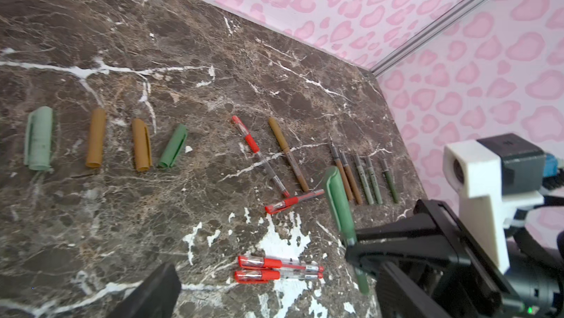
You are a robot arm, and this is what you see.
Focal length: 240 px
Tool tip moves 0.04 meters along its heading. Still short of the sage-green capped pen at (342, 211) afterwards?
Yes

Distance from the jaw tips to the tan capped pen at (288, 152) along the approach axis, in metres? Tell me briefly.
0.300 meters from the fingertips.

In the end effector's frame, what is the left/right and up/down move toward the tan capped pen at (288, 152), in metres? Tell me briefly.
Go 0.021 meters right and 0.118 meters down.

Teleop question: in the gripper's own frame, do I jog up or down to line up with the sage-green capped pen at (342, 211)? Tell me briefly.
Move the gripper down.

